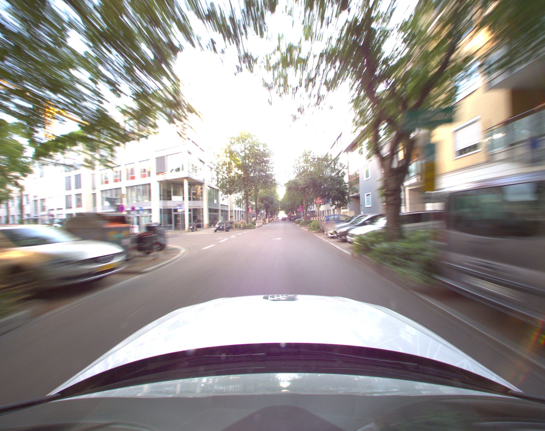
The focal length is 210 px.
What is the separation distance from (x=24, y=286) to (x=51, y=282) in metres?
0.61

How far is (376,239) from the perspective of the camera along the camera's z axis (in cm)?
694

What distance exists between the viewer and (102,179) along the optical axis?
1314 inches

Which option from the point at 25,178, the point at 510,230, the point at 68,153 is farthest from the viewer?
the point at 25,178

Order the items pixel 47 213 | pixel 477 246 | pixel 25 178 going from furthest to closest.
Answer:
pixel 47 213 > pixel 25 178 > pixel 477 246

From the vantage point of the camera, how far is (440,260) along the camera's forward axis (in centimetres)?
349

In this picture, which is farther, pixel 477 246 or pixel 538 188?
pixel 477 246

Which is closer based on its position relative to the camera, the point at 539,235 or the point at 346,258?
the point at 539,235

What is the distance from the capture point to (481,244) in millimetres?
2702

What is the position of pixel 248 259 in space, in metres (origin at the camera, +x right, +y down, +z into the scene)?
(-0.85, 1.55, 7.47)

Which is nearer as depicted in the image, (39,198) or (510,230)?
(510,230)

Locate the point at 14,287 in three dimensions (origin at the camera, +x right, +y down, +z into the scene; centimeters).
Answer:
(-515, 142, 434)

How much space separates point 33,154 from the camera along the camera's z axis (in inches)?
220

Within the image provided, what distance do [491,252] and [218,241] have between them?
1283 centimetres

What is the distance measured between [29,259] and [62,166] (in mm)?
2996

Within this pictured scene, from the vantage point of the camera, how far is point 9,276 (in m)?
4.26

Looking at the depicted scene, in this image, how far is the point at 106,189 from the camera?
106ft

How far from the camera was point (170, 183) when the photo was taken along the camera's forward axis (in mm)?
28592

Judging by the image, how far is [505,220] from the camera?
237cm

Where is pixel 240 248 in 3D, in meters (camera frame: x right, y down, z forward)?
(-1.52, 1.57, 10.17)

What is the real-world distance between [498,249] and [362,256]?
4403mm

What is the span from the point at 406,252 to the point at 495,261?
234cm

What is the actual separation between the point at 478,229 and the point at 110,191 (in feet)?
139
